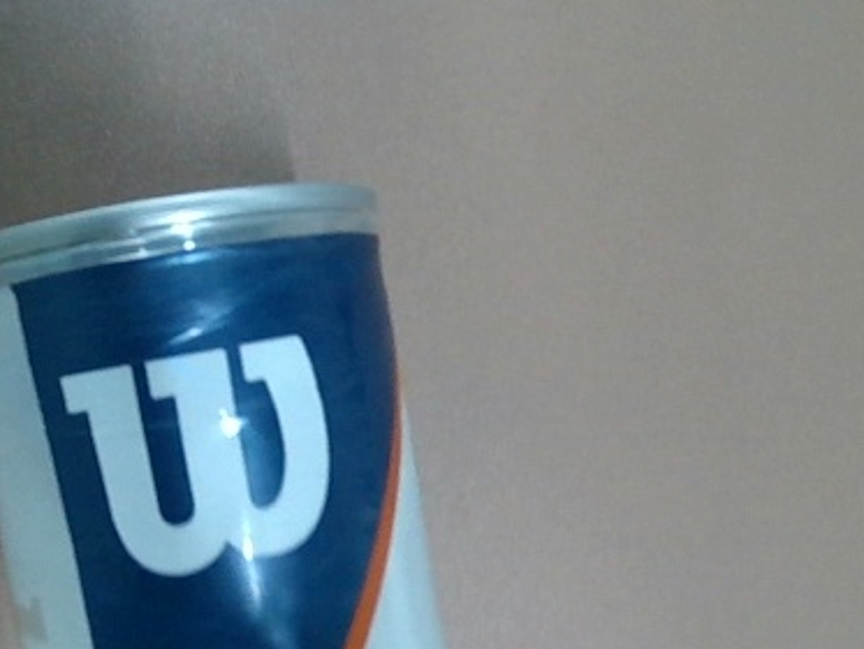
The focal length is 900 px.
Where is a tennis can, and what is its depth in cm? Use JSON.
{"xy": [221, 617], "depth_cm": 12.0}
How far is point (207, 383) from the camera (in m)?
0.118
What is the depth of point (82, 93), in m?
0.186
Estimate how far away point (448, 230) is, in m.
0.209
